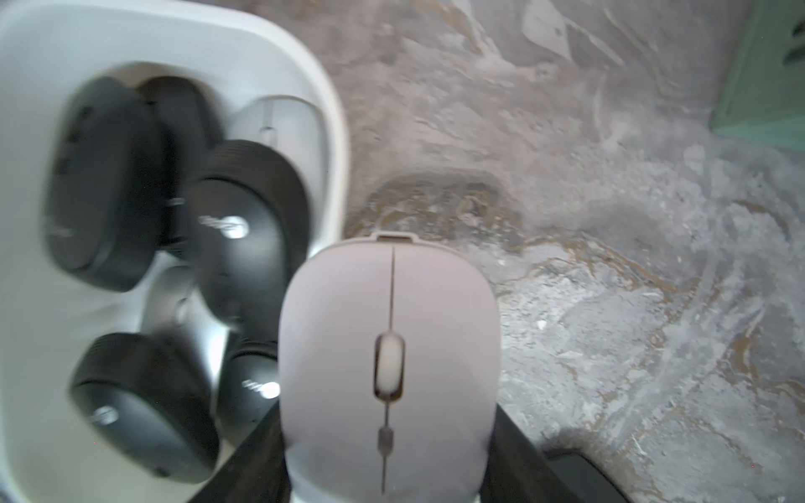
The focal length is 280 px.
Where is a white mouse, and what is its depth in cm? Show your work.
Location: (390, 325)
Edge pixels: (279, 366), (499, 368)
Apparent span = sqrt((499 - 279)^2 + (368 - 366)^2) = 220 px
Physical span ≈ 5.3 cm
Distance from the camera = focal length * physical span / apparent span = 280 * 5.3 / 220 = 6.7 cm
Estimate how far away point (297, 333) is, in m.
0.07
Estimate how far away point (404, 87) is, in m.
0.17
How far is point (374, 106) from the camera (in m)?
0.17
